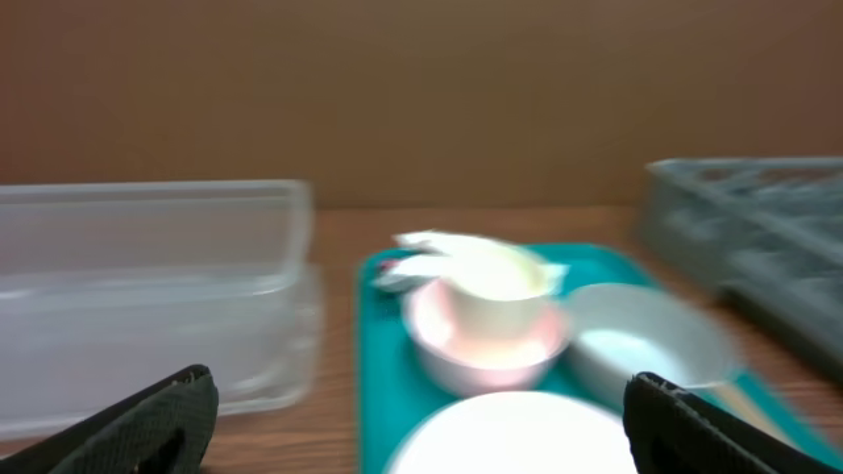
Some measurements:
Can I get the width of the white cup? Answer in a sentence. I'd estimate 70 mm.
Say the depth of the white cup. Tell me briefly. Around 316 mm.
